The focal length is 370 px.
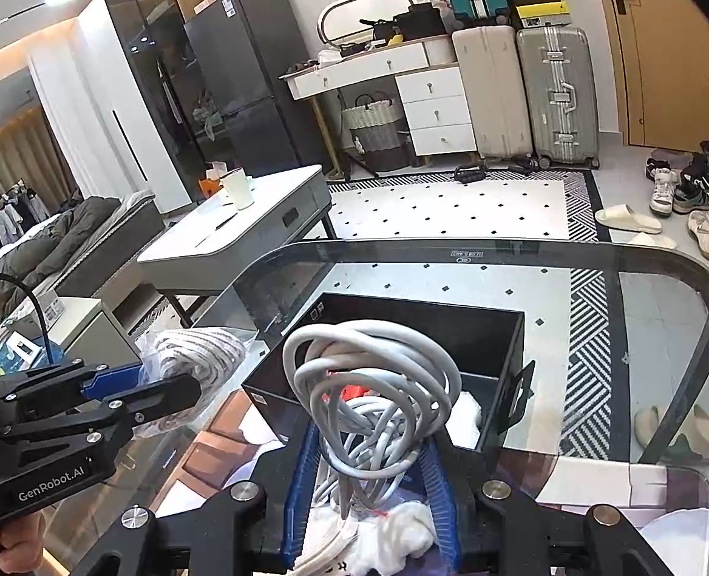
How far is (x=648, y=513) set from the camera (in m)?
0.147

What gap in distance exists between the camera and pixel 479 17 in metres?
1.358

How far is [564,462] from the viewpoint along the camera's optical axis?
20.3cm

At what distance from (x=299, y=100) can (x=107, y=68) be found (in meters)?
2.017

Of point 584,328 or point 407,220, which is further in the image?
point 407,220

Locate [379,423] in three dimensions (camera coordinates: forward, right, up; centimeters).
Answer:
(10.8, 0.8, -4.1)

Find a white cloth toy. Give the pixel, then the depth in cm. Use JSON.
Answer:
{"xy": [393, 541], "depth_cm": 16.6}

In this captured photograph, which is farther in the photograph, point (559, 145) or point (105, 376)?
point (559, 145)

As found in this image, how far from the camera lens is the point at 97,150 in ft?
9.141

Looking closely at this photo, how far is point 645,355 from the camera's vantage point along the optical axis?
666 millimetres

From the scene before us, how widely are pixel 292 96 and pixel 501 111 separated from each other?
1.193 meters

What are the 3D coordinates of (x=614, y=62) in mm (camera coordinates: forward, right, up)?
(1434, 1425, 1340)

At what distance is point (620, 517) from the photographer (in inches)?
2.10

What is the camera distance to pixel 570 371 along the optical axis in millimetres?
719

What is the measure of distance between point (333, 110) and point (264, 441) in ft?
7.890

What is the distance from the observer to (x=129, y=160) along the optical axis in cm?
294.8

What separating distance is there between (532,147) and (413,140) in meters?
0.642

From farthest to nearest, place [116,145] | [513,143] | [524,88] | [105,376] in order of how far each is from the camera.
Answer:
1. [116,145]
2. [513,143]
3. [524,88]
4. [105,376]
